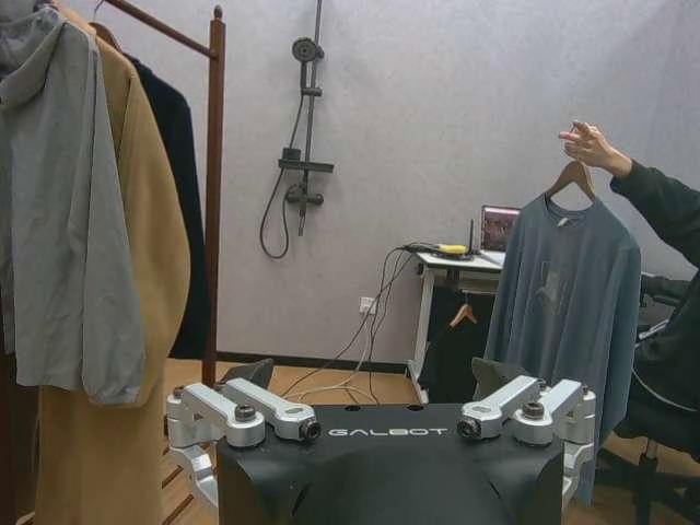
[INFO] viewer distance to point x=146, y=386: 0.819 m
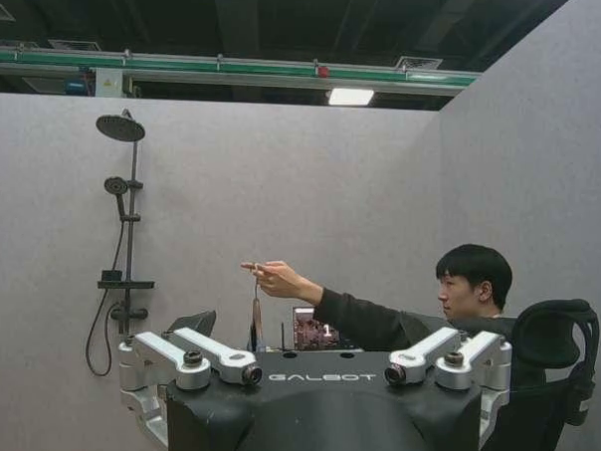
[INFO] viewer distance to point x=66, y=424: 2.026 m
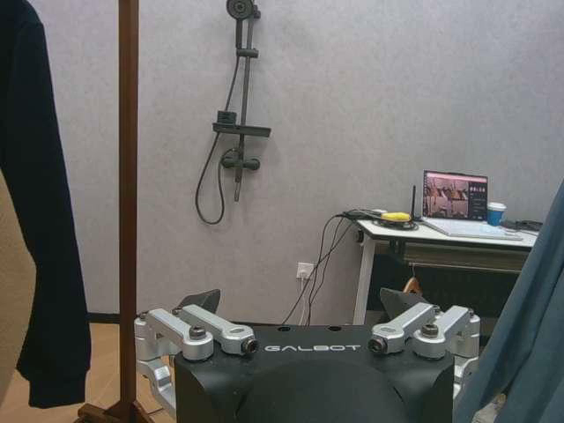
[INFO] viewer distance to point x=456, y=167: 1.860 m
